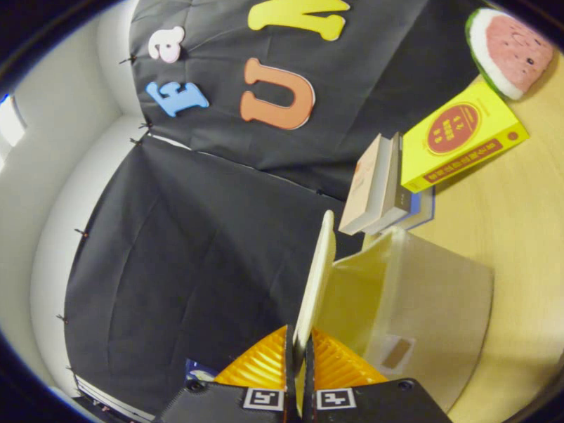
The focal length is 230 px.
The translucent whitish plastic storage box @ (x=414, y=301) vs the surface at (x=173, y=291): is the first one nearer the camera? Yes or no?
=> Yes
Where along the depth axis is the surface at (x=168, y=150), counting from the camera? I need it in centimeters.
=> Depth: 133.4 centimeters.
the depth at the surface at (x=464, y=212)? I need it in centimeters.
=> Around 28.2 centimeters.
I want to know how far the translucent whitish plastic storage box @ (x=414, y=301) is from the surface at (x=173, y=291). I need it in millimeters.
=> Around 1134 millimeters, point to point.
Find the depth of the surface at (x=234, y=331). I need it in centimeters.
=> Around 92.3 centimeters.
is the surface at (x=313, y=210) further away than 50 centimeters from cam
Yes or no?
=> Yes
